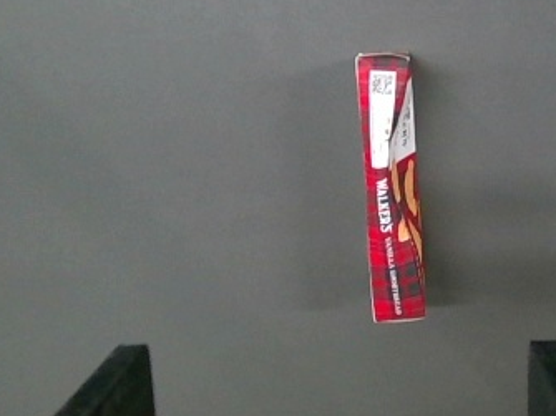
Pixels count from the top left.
The spot at pixel (148, 174) closer than 100 cm to the lens? Format: JSON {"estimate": true}
If I'm looking through this camera, how far away is the spot at pixel (425, 179) (centimeters)? Format: JSON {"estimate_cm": 58.4}
Find the depth of the spot at pixel (400, 307). Give it in centimeters. Format: JSON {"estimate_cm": 51.4}
